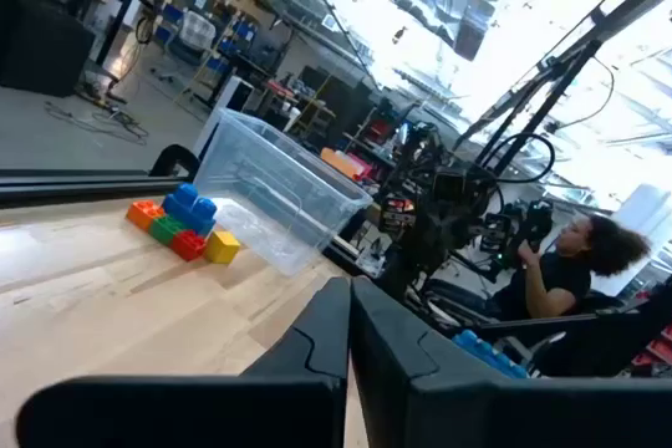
<question>After a 20 cm push forward along its pointing axis, is the end effector still shy of the orange cube located at [144, 212]?</question>
<answer>yes</answer>
<question>hmm, the orange cube located at [144, 212]... left of my hand or right?</question>
<answer>I'd say left.</answer>
